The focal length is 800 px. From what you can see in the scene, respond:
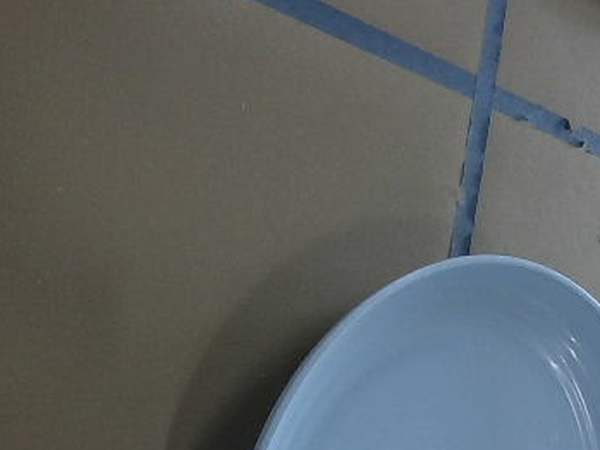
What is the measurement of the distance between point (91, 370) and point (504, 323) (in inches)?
5.97

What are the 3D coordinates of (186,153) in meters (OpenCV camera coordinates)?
(-0.034, -0.022, 0.253)

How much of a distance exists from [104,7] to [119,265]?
0.246ft

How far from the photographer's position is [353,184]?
28.2 cm

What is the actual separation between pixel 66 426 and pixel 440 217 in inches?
5.93

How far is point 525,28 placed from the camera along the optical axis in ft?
1.077

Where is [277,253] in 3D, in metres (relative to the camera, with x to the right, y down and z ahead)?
(-0.007, 0.009, 0.265)

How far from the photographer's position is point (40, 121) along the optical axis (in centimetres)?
23.3

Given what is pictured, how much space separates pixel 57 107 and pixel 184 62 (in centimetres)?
4.1

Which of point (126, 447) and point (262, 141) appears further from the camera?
point (262, 141)

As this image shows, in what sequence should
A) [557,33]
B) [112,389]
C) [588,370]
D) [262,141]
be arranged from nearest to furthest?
[112,389], [262,141], [588,370], [557,33]

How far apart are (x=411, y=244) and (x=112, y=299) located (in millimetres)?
110

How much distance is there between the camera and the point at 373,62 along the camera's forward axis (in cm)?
29.0

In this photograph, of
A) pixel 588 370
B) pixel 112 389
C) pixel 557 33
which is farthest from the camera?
pixel 557 33

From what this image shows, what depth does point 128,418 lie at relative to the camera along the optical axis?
237 mm

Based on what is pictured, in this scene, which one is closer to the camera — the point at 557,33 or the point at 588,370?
the point at 588,370

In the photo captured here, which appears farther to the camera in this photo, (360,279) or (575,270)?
(575,270)

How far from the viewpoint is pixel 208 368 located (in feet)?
0.822

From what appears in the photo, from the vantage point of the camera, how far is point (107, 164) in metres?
0.241

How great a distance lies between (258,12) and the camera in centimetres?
26.9

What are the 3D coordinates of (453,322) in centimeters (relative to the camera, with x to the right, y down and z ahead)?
(5.6, 3.5, 28.7)

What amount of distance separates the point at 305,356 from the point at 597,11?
21.0cm

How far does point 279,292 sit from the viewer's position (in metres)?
0.265
